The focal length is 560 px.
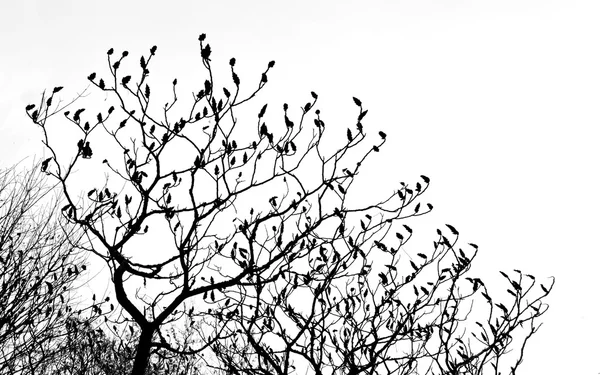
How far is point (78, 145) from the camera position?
464cm

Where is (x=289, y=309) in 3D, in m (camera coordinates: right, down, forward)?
(-0.10, 1.21, 5.55)

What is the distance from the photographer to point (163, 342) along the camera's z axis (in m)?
4.92

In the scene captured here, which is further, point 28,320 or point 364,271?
point 28,320

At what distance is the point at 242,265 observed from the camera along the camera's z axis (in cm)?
521

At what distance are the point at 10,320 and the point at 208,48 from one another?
6.09 metres

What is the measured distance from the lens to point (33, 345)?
23.1 ft

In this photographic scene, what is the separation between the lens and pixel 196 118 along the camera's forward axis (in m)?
4.81

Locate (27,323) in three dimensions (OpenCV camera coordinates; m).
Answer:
(-3.85, 1.92, 7.88)

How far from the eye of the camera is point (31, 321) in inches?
301

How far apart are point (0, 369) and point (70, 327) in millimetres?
1155

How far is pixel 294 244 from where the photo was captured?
5.19 meters

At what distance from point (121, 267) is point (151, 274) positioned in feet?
0.83

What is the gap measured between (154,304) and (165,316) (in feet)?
1.68

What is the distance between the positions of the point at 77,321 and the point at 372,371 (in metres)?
5.07

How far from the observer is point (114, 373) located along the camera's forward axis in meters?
10.4

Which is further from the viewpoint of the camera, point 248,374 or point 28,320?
point 28,320

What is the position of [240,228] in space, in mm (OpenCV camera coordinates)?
(-558, 384, 5230)

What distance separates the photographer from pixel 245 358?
5.13 m

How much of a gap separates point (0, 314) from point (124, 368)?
2272mm
